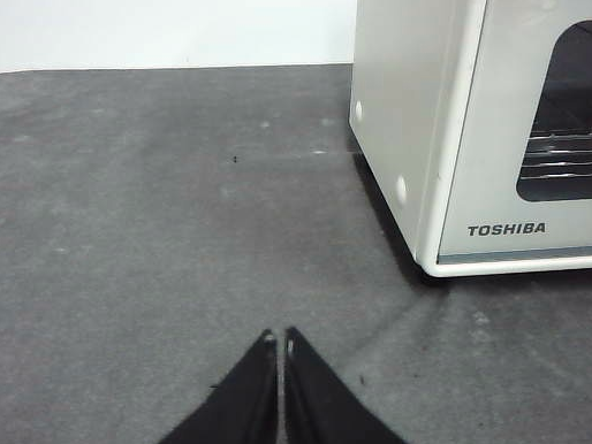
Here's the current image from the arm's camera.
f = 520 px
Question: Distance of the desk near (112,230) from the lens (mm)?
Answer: 370

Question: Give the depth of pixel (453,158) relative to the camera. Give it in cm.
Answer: 24.9

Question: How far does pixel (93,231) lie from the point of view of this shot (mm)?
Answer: 369

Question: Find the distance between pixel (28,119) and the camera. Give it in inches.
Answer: 21.5

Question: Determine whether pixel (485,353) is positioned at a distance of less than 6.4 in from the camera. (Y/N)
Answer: N

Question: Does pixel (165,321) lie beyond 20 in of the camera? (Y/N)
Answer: N

